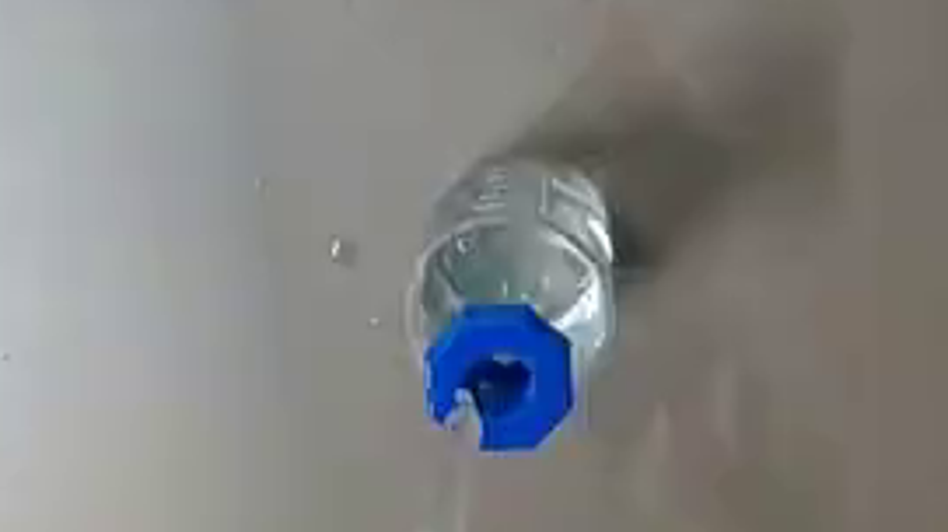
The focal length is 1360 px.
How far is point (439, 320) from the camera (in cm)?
33.7
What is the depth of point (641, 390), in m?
0.431
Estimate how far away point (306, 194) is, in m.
0.418
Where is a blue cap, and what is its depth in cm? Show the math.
Location: (498, 355)
Endpoints: (428, 378), (571, 378)
Span in pixels = 571 − 428 = 143 px
Actual span ≈ 3.3 cm
Distance = focal length × actual span ÷ span in pixels = 1360 × 3.3 ÷ 143 = 31.4 cm
